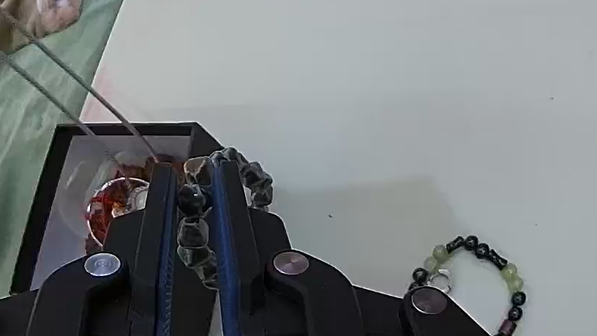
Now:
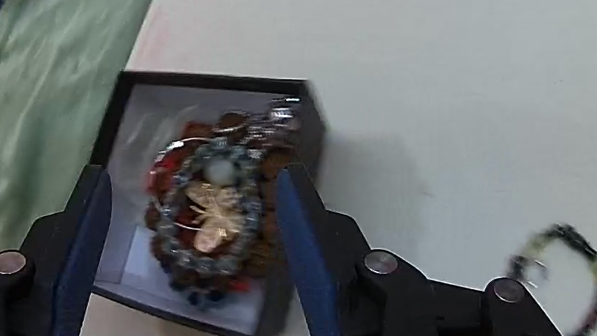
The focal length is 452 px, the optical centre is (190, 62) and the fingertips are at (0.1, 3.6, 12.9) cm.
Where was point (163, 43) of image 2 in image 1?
[106, 99]
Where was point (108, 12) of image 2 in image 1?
[66, 73]
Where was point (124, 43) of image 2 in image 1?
[77, 100]
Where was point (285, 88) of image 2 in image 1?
[187, 132]
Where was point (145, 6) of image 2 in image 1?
[95, 67]
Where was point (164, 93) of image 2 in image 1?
[97, 141]
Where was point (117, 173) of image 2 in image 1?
[61, 211]
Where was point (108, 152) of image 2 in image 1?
[52, 195]
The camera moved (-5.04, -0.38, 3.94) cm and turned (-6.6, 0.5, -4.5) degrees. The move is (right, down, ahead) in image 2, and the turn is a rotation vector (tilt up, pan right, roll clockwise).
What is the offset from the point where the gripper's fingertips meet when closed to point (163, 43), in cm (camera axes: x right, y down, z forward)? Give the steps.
Same point in image 1: (106, 99)
Lens distortion: small
Without the rotation = (106, 99) rotated by (6.6, -0.5, 4.5) degrees = (101, 40)
Parallax in x = 101 - 163 = -62 px
Pixels from centre = 101 - 190 = -89 px
Depth = (focal length × move right - pixels from centre × move ahead) / parallax = (452 × (-5.04) - (-89) × 3.94) / (-62) = (-2278.08 - (-350.66)) / (-62) = -1927.42 / (-62) = 31.1 cm
Right of the camera = (x - centre x) × depth / focal length = (163 - 190) × 31.1 / 452 = -1.9 cm
Down from the camera = (y - centre y) × depth / focal length = (43 - 62) × 31.1 / 452 = -1.3 cm
From the fingertips = (right, down, depth) - fingertips = (-1.9, -1.3, 31.1) - (0.1, 3.6, 12.9) = (-2.0, -4.9, 18.2) cm
Between the fingers? no
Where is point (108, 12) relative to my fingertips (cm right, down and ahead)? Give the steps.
Same point in image 1: (66, 73)
Lens distortion: too large to triangulate
Estimated depth ≈ 36.5 cm
Right of the camera = (x - centre x) × depth / focal length = (108 - 190) × 36.5 / 452 = -6.6 cm
Down from the camera = (y - centre y) × depth / focal length = (12 - 62) × 36.5 / 452 = -4.0 cm
From the fingertips = (right, down, depth) - fingertips = (-6.6, -4.0, 36.5) - (0.1, 3.6, 12.9) = (-6.7, -7.6, 23.6) cm
Between the fingers? no
